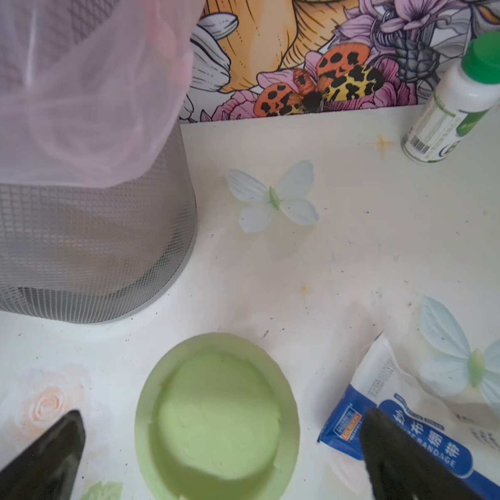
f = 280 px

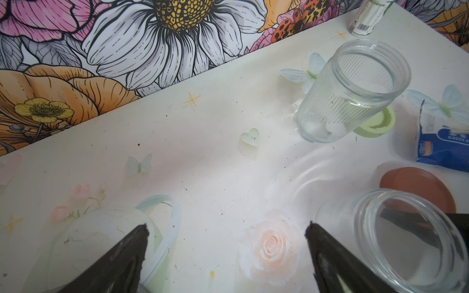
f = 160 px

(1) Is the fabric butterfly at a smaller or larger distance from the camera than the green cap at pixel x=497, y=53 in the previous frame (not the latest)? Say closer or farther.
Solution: farther
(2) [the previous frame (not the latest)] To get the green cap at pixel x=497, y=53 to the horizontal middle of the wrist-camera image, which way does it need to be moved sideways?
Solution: left
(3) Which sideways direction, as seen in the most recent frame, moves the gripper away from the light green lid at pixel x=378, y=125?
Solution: left
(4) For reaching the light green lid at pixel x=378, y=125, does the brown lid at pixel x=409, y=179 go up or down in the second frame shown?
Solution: up
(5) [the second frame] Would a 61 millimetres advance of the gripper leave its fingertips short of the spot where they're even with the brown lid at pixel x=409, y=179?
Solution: yes
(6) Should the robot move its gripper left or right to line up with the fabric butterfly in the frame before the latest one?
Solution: right
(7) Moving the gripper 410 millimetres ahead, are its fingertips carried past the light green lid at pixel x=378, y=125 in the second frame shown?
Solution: yes
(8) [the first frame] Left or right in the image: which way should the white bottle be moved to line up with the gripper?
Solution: left
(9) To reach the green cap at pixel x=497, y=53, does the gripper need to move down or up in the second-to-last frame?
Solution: up
